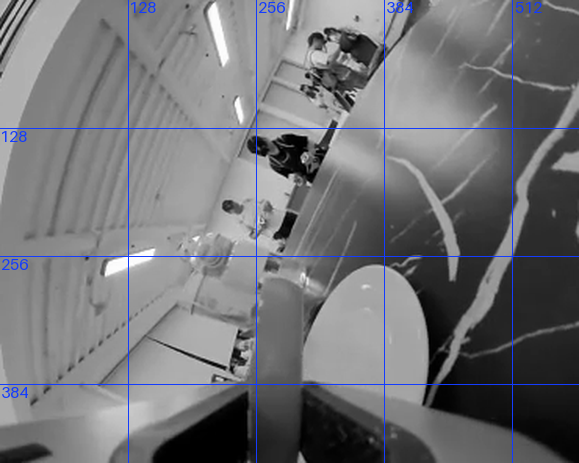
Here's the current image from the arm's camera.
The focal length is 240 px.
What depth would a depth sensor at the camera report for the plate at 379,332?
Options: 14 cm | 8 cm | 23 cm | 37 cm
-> 14 cm
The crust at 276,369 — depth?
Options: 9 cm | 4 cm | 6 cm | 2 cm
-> 9 cm
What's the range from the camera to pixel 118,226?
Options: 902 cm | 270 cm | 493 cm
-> 270 cm
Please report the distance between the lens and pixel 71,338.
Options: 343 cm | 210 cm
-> 210 cm
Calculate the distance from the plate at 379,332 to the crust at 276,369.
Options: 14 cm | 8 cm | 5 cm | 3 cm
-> 8 cm
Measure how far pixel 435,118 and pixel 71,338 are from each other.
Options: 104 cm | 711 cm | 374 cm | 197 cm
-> 374 cm
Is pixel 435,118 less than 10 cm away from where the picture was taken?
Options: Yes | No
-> No
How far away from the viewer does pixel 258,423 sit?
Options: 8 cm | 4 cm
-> 8 cm
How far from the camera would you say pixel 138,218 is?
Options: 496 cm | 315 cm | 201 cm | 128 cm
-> 315 cm
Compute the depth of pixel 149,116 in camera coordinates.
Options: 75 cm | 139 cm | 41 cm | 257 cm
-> 257 cm
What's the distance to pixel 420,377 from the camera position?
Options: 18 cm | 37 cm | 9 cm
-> 9 cm
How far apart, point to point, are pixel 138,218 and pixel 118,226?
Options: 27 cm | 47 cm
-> 47 cm
